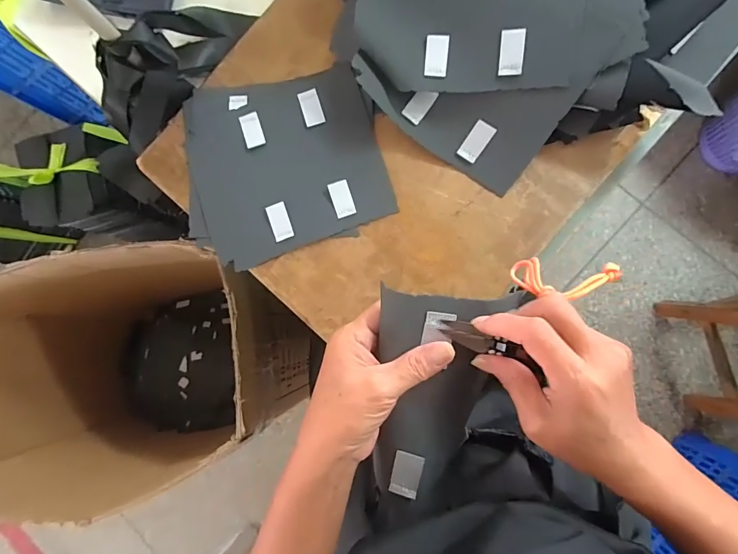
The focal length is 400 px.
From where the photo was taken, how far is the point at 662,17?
37.5 cm

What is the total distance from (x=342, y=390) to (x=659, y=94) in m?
0.356

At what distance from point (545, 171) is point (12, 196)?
1281 millimetres

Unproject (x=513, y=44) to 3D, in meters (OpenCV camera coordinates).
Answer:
(0.128, -0.206, 0.360)

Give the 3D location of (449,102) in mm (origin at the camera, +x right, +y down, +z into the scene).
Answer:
(79, -170, 395)

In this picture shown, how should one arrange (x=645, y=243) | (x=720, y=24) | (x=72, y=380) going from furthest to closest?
1. (x=645, y=243)
2. (x=72, y=380)
3. (x=720, y=24)

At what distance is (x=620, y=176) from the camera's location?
0.411 metres

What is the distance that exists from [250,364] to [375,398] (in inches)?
17.71

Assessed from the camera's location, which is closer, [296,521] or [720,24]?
[296,521]

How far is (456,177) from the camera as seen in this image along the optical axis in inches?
16.04

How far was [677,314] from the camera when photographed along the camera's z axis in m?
1.047

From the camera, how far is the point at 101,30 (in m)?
0.382

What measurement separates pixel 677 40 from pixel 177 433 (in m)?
1.240

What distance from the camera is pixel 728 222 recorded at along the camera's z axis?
1.153 meters

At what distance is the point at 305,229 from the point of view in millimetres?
418

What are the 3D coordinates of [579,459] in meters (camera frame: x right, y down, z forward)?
(0.121, 0.105, 0.230)

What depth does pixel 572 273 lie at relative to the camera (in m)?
1.151

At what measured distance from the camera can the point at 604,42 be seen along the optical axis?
33.6 cm

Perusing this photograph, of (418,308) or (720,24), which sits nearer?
(418,308)

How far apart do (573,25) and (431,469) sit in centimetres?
37.7

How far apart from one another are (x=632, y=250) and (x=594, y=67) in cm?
98.1

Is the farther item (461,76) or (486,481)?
(461,76)

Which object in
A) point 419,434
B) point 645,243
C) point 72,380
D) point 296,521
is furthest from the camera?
point 645,243
